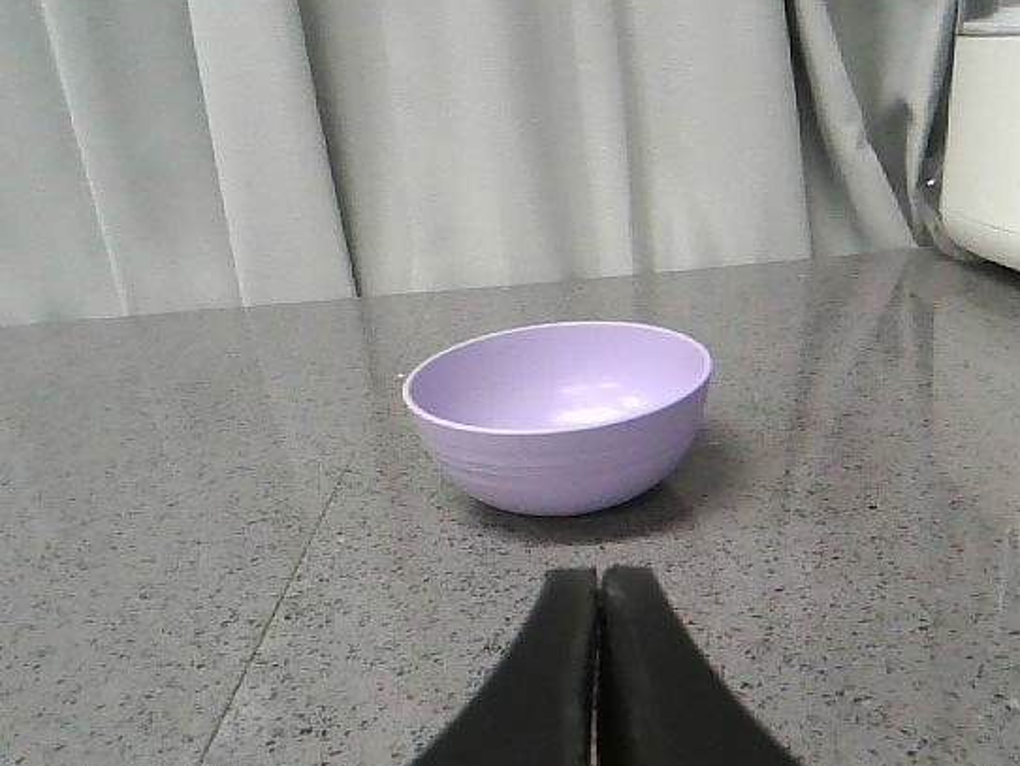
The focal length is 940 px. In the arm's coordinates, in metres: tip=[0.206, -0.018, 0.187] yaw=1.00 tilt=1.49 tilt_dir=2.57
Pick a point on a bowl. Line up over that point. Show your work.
Bowl: pixel (557, 394)
Going straight down, the gripper lands: below the picture
Offset right in the picture ~ -0.022 m
Offset up in the picture ~ 0.323 m
Picture right, in the arm's axes = (cos(yaw), sin(yaw)) = (cos(1.00), sin(1.00)) = (0.540, 0.841)
Picture up, in the arm's axes = (-sin(yaw), cos(yaw)) = (-0.841, 0.540)
Move = offset right * picture right + offset up * picture up = -0.022 * (0.540, 0.841) + 0.323 * (-0.841, 0.540) = (-0.284, 0.156) m
Goal = tip + move = (0.206, -0.018) + (-0.284, 0.156) = (-0.078, 0.138) m
Distance to move = sqrt((-0.284)**2 + 0.156**2) = 0.324 m
Lined up to begin with (within 0.02 m)? 0.324 >= 0.02, so no
